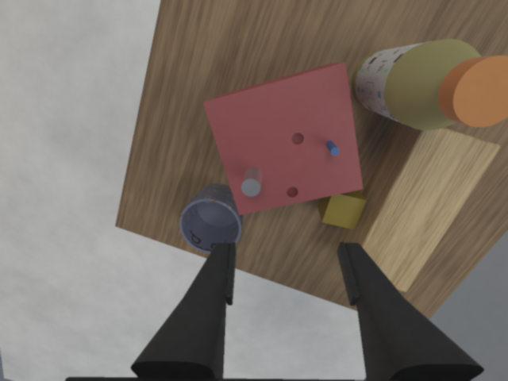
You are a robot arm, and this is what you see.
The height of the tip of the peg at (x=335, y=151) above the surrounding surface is 21 mm.
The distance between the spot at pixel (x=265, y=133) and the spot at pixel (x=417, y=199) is 146 mm.
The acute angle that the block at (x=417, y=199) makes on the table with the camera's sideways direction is 74 degrees.
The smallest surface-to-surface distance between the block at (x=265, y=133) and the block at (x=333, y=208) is 17 mm.
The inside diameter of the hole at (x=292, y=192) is 9 mm.
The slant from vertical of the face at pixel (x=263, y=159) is 90 degrees.
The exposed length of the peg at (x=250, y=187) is 28 mm.
